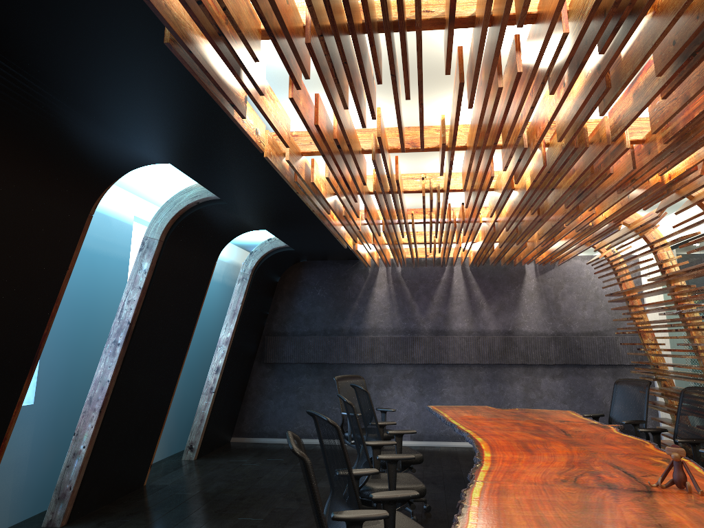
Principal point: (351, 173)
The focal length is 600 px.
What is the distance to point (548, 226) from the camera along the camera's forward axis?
710 cm

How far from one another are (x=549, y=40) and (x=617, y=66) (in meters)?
0.74

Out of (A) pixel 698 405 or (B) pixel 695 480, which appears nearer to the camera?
(B) pixel 695 480

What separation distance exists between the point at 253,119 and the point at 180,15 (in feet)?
4.54

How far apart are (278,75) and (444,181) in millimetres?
1988

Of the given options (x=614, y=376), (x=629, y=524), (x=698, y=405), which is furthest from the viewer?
(x=614, y=376)

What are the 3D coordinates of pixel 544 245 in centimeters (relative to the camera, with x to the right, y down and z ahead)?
(260, 97, 815)

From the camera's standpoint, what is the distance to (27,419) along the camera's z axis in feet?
19.2

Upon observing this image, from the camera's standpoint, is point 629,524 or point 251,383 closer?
point 629,524

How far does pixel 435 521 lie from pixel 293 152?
386cm

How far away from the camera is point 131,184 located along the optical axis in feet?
25.0

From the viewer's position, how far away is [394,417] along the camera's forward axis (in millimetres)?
10052

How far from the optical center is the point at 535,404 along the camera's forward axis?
9847mm

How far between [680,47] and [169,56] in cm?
243

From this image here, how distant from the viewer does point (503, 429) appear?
5.95 meters

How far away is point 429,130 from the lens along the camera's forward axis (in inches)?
184

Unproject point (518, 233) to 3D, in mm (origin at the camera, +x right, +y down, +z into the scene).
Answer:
(2076, 745, 7507)

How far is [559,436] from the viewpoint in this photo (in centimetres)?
551

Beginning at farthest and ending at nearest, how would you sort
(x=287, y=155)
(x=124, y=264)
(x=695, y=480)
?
(x=124, y=264)
(x=287, y=155)
(x=695, y=480)

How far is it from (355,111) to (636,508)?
11.2 ft

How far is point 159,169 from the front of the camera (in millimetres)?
6952

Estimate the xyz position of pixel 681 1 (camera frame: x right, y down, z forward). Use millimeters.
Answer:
(1294, -677, 2367)

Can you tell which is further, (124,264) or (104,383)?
(124,264)
